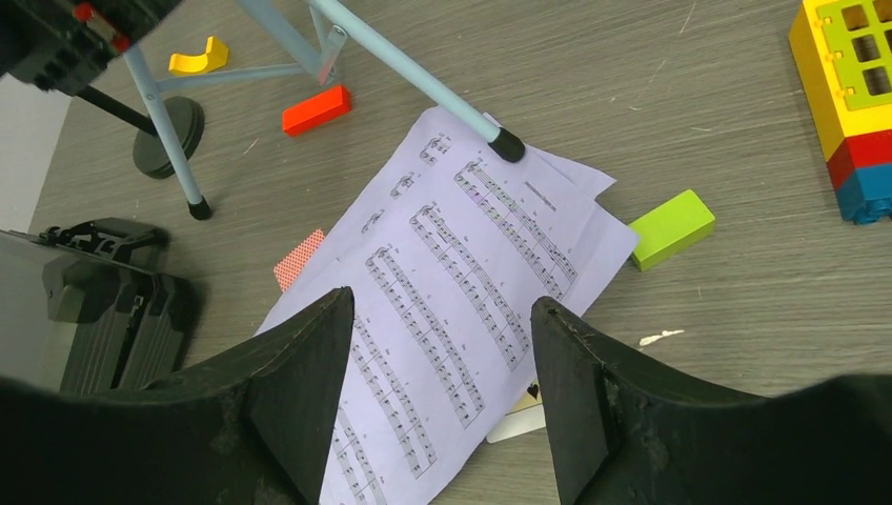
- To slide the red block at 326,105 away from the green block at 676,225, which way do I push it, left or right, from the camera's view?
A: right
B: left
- B
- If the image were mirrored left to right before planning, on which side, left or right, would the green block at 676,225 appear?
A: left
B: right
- A
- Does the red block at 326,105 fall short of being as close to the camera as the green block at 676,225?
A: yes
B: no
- A
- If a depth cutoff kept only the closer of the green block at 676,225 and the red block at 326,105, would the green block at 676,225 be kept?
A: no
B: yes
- B
